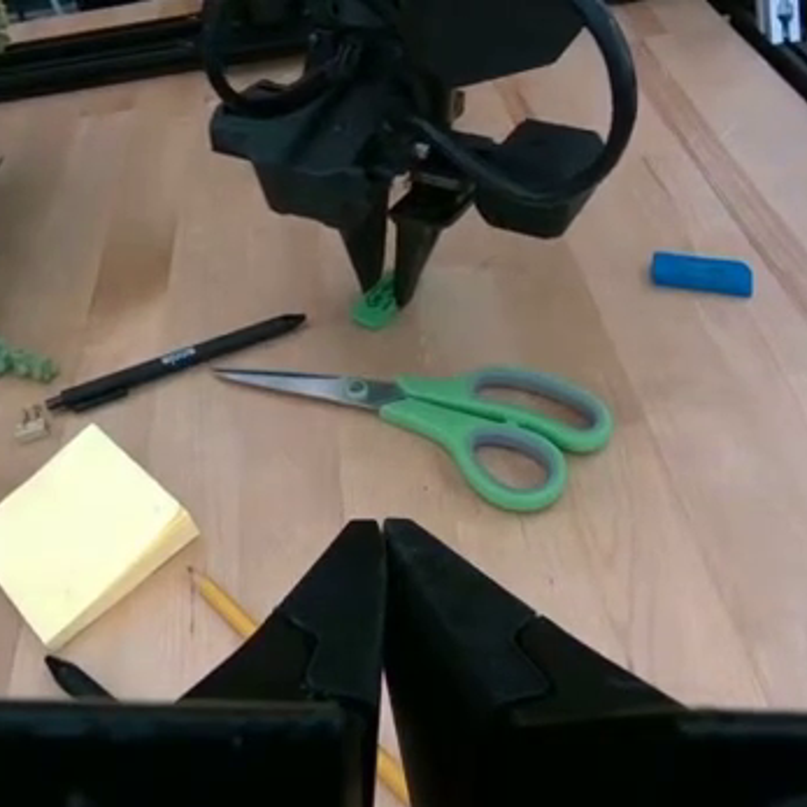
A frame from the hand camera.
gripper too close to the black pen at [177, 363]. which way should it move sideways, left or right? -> right
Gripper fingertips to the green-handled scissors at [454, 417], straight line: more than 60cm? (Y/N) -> N
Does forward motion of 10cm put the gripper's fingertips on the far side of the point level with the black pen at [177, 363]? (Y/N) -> N
